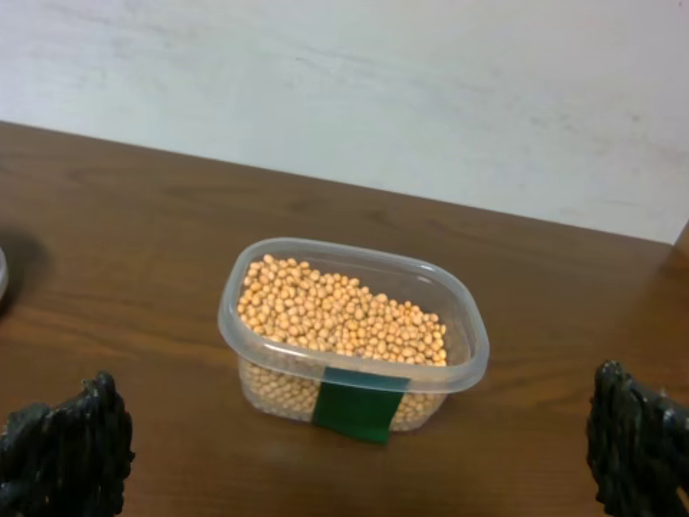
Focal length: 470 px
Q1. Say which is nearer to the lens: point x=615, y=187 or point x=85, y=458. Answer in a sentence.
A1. Point x=85, y=458 is nearer the lens.

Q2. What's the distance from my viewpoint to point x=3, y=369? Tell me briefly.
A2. 27.8 centimetres from the camera.

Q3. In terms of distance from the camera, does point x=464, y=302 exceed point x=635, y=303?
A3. No.

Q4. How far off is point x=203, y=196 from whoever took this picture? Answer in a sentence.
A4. That's 50.7 centimetres.

